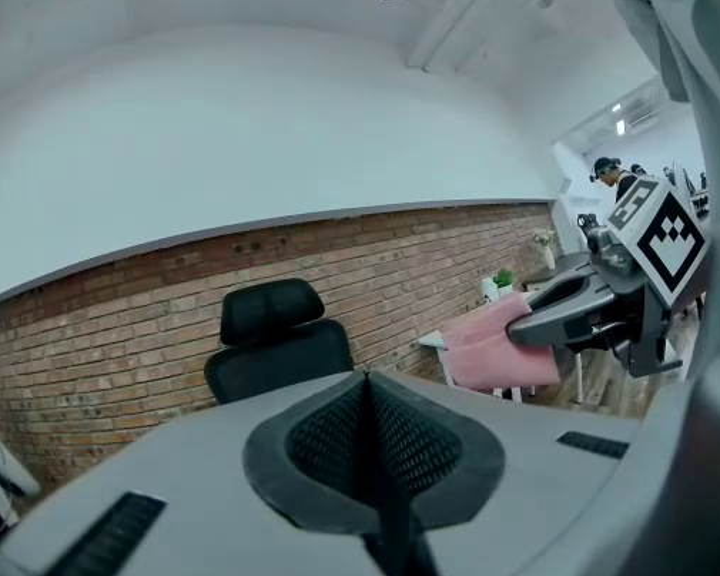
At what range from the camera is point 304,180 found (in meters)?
0.952

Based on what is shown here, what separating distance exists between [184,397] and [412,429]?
3.756 ft

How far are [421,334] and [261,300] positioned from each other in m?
0.898

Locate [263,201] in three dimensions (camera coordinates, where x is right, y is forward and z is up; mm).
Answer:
(-443, 873, 387)

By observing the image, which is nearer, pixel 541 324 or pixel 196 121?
pixel 541 324

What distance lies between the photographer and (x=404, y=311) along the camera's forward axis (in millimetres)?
1210

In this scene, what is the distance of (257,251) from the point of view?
971 millimetres

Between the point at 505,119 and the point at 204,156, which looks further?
the point at 505,119

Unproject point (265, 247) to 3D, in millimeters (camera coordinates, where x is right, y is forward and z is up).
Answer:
(-463, 986, 195)

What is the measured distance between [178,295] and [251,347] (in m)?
0.448

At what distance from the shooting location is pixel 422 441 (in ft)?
0.219

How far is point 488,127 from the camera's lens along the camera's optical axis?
67.71 inches

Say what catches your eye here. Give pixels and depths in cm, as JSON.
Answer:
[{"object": "chair", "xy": [275, 335], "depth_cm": 83.5}]

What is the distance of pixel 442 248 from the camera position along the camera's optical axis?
1397 mm

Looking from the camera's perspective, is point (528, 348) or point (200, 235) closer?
point (528, 348)

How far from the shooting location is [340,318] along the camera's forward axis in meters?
1.063

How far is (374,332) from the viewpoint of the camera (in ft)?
3.677

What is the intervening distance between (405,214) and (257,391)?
1.249 metres
